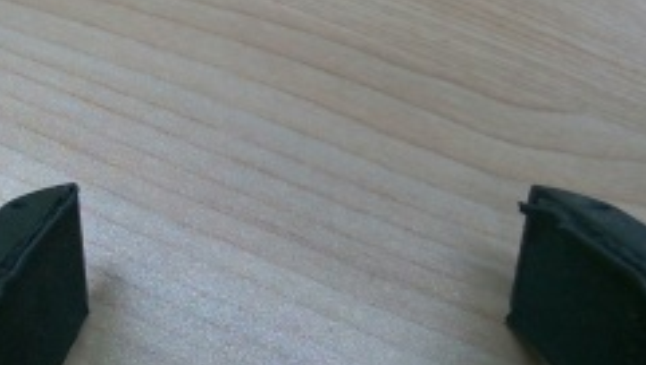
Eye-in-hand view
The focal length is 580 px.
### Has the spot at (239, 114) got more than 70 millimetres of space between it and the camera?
Yes.

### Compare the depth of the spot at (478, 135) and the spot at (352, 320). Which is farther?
The spot at (478, 135).

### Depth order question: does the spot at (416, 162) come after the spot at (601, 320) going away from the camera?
Yes.

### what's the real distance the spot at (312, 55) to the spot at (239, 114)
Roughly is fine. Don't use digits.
Twenty-three millimetres.

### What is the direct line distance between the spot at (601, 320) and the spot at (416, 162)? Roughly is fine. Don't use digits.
Fifty-three millimetres.

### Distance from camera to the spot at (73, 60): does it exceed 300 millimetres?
No.

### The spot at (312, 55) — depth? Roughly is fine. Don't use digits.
One hundred thirty-two millimetres.

